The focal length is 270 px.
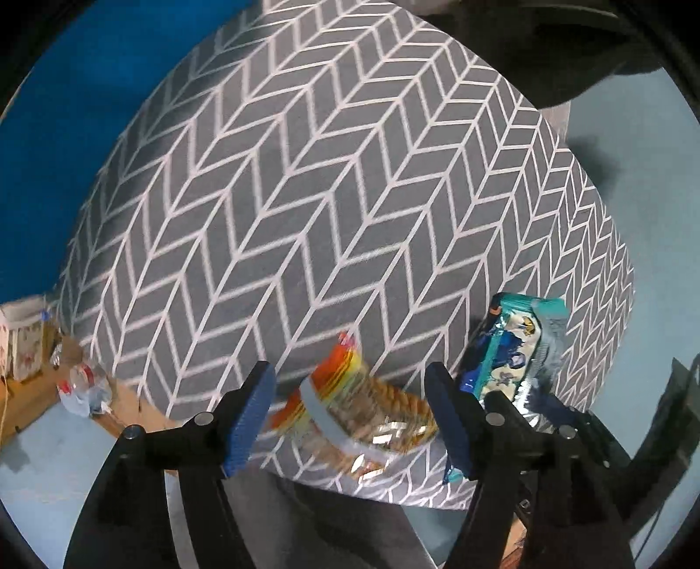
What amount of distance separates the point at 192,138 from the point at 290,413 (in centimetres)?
17.1

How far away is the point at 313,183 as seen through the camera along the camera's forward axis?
0.131 meters

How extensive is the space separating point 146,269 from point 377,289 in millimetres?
134

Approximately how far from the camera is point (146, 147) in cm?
10.9

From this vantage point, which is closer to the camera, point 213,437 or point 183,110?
point 213,437

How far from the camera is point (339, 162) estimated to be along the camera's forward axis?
5.16 inches

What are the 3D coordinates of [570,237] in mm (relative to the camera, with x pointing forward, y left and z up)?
(165, -186, 48)

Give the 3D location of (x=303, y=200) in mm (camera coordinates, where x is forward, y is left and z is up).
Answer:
(132, 24, 49)

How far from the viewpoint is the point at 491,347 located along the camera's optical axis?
0.152 metres

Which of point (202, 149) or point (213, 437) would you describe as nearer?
point (213, 437)

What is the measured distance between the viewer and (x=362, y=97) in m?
0.126

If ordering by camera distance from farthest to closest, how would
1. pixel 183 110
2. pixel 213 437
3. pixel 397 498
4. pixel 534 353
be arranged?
pixel 397 498, pixel 534 353, pixel 183 110, pixel 213 437

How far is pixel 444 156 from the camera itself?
13.8 cm

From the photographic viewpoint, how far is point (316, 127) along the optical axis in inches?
4.95

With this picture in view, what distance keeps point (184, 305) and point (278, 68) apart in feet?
0.494

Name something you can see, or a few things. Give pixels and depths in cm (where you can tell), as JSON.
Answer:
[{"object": "grey herringbone cushion", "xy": [332, 210], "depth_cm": 13.5}, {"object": "crumpled plastic bottle", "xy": [83, 389]}, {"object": "orange biscuit packet", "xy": [354, 412]}, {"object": "small box", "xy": [22, 342]}]

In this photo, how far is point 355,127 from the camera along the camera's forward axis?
0.129 metres

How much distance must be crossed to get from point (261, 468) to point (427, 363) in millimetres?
133
